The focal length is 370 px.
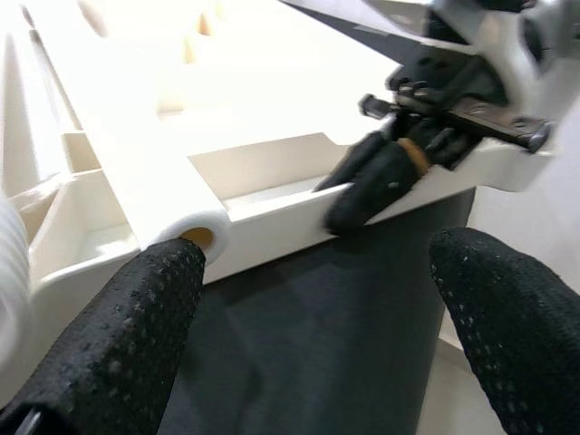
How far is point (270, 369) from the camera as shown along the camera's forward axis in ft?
0.502

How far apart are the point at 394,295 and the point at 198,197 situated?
0.430 feet

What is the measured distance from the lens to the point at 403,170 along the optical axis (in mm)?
176

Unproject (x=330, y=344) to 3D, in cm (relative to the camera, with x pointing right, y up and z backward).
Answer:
(1.7, -5.8, -16.7)

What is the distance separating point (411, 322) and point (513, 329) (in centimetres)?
12.5

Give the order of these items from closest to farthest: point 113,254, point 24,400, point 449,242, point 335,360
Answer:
point 24,400
point 449,242
point 113,254
point 335,360

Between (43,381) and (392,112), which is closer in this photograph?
(43,381)

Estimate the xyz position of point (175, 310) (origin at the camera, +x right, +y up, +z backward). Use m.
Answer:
(-0.025, -0.020, -0.077)

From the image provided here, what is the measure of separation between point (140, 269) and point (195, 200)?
0.109 feet

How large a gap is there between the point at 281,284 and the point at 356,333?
43 millimetres

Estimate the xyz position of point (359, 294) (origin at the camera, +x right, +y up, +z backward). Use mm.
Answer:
(34, -41, -191)

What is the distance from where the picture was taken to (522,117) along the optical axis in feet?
0.518

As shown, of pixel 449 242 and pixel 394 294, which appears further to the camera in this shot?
pixel 394 294

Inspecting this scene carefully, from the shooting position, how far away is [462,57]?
0.175 metres

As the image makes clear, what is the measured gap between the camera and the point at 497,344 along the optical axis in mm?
75

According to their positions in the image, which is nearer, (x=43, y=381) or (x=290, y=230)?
(x=43, y=381)

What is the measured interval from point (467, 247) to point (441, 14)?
0.418ft

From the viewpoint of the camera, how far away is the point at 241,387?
0.478 ft

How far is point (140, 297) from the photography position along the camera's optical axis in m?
0.067

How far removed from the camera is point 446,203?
0.256m

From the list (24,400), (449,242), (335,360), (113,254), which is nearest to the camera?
(24,400)

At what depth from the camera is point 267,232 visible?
0.158 meters

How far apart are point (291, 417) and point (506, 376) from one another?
93 millimetres
